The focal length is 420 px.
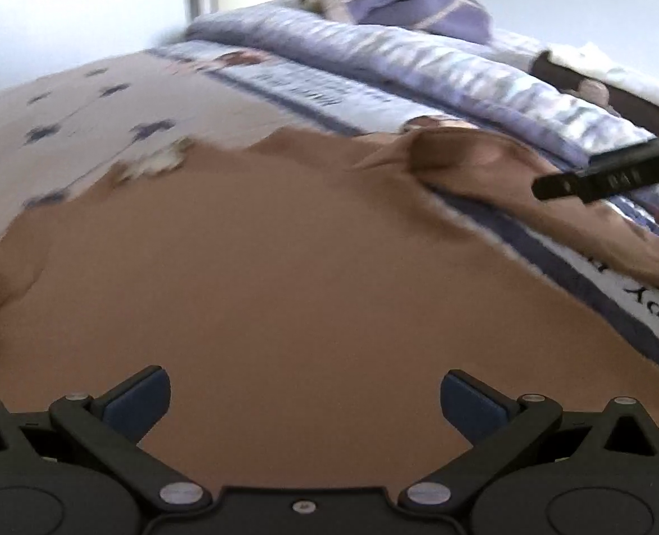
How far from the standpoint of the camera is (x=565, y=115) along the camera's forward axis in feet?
1.468

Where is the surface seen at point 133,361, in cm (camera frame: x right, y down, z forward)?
(-10.5, 5.1, 20.5)

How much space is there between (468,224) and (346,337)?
0.168m

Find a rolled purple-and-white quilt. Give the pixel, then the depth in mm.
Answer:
(417, 64), 602 mm

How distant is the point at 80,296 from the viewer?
24.0 cm

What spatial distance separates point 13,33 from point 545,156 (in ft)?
5.727

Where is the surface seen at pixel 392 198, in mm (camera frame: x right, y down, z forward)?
(52, -57, 341)

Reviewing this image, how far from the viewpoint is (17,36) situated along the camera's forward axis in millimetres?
1086

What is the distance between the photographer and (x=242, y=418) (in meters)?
0.184

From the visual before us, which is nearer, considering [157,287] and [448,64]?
[157,287]

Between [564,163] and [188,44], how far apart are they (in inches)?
42.21

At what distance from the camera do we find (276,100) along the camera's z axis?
1.948 ft

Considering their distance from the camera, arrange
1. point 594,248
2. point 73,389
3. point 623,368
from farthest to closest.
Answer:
point 594,248 > point 623,368 > point 73,389

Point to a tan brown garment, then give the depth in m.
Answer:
[260, 271], 0.273 m

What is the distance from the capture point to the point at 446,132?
358 millimetres

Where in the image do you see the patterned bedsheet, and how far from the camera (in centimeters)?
[23,125], 57.1 centimeters

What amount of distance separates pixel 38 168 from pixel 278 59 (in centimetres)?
58.7

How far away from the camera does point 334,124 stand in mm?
505

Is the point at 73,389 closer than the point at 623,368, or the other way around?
the point at 73,389

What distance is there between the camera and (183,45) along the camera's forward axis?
104.5cm
